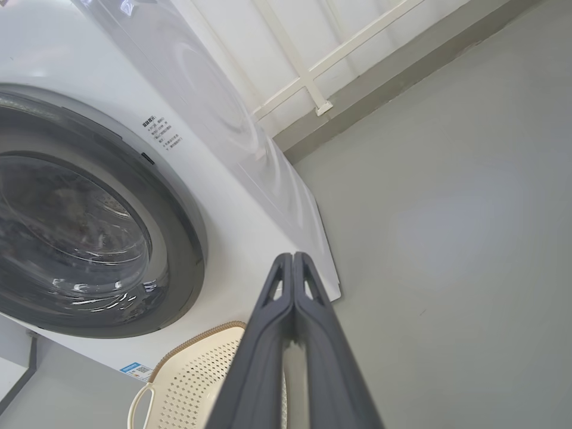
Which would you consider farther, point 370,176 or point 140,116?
point 370,176

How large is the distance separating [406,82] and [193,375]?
115.3 centimetres

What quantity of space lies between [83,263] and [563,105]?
1.048 metres

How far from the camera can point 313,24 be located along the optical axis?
1.040 m

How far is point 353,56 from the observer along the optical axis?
3.895 feet

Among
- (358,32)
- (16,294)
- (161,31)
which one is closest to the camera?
(161,31)

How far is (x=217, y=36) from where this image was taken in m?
1.012

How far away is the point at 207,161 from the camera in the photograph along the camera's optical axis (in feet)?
1.324

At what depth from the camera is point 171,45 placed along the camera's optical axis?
1.485 ft

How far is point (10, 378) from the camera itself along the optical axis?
4.356 ft

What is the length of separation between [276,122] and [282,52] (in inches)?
10.53

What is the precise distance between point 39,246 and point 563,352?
82.7cm

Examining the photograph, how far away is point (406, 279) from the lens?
1.857 feet

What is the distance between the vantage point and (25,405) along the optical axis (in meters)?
1.175

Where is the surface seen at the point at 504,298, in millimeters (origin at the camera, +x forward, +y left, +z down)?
(439, -333, 127)

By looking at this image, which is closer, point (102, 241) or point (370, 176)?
point (102, 241)

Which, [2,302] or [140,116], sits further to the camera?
[2,302]

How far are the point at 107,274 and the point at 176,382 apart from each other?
0.279 meters

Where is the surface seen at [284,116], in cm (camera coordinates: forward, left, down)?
(122.0, 0.6, -41.1)

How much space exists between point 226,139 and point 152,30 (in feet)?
0.601

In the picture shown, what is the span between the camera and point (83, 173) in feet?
1.227

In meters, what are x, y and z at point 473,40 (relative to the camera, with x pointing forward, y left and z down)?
(1.004, -0.662, -0.614)

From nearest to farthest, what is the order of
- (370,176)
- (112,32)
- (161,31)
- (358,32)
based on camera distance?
(112,32), (161,31), (370,176), (358,32)
